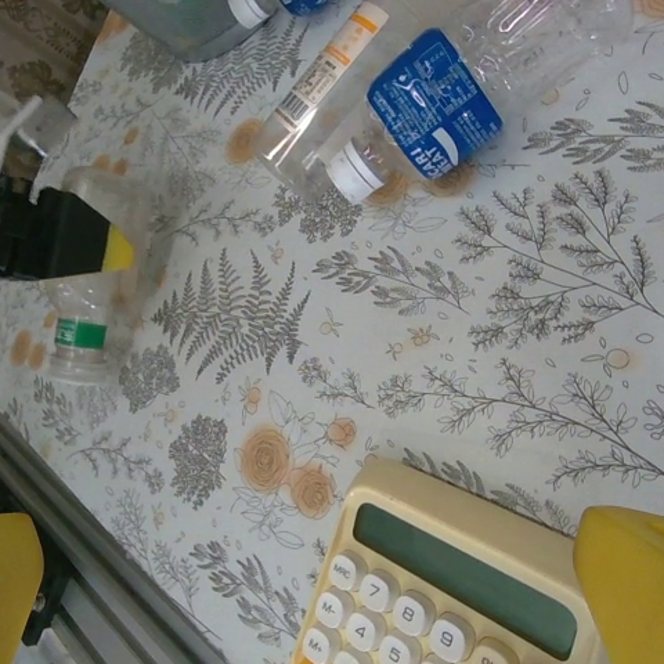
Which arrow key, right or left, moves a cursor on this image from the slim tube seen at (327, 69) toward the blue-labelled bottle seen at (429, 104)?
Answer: Right.
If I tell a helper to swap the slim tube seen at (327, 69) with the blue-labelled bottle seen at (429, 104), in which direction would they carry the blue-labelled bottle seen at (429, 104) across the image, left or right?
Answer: Left.
